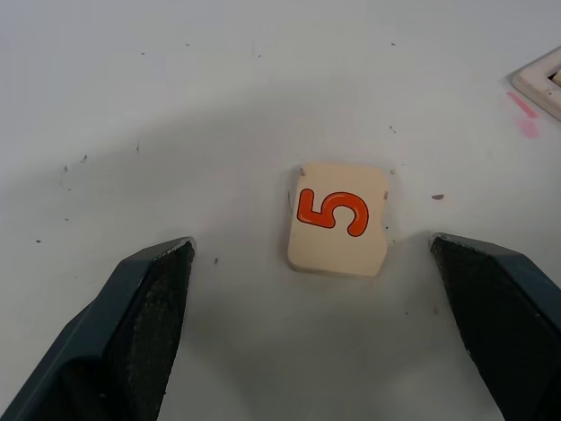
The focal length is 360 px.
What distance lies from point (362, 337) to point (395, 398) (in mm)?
16

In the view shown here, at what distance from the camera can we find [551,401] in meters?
0.060

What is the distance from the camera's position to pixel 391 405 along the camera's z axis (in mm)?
83

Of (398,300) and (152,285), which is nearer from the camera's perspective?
(152,285)

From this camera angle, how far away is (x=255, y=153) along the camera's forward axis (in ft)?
0.391

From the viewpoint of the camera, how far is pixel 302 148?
12.0cm

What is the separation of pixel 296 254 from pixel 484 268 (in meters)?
0.046

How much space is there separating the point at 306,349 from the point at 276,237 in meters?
0.032

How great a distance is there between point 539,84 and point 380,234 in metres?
0.090

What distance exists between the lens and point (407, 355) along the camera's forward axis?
8.9 centimetres

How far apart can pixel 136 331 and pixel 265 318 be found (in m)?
0.038

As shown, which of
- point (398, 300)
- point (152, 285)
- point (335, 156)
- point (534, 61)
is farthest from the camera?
point (534, 61)

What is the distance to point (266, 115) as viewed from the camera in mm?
127

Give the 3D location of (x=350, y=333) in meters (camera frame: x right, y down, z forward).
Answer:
(0.018, 0.032, 0.092)

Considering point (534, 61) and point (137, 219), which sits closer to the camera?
point (137, 219)

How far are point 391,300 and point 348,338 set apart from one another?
1.6 cm

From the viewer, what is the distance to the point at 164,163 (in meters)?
0.118

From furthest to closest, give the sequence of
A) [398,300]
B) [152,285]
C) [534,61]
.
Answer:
[534,61]
[398,300]
[152,285]

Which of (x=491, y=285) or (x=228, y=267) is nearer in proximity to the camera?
(x=491, y=285)

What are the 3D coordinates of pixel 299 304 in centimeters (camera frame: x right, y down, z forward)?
(0.5, 2.5, 9.5)

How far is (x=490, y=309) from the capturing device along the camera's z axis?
7.4 centimetres

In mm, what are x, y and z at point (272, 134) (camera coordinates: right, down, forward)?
(-3, -26, 123)

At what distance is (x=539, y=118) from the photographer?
0.410 ft
